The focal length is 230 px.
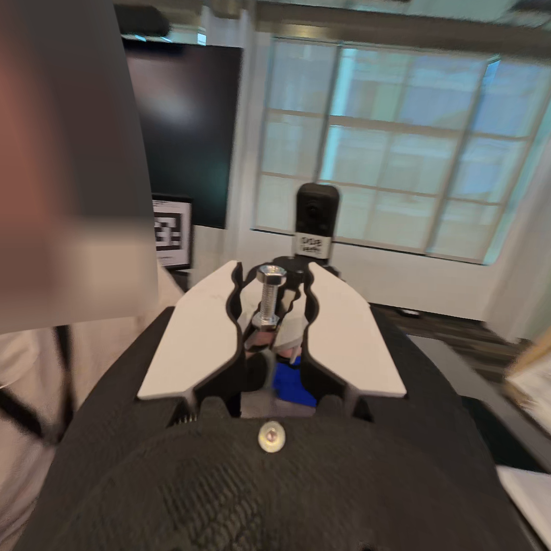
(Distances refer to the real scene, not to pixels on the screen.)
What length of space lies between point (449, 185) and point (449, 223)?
43.2 cm

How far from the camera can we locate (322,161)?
2.75 meters

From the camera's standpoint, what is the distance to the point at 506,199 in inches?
104.43

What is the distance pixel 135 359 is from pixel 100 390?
0.01m

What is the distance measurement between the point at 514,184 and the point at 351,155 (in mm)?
1848

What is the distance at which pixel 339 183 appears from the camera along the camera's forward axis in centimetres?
279.2

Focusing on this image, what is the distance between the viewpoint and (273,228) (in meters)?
3.01

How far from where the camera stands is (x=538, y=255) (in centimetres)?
243.6

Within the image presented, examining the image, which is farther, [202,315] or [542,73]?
[542,73]

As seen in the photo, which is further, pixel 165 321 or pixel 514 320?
pixel 514 320

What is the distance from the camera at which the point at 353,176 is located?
2760 millimetres

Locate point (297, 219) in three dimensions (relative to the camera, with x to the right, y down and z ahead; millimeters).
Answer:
(24, -60, 250)

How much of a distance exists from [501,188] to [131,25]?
362.1 cm

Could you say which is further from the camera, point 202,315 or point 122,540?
point 202,315

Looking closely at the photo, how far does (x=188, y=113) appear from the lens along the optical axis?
1.33 meters

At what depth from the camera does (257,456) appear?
4.7cm

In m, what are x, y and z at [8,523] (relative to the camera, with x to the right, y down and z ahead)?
(-0.291, 0.270, 0.253)

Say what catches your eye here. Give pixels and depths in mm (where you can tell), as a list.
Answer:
- window (387,149)
- blue bin (290,384): 468 mm
- nut (265,321): 152 mm
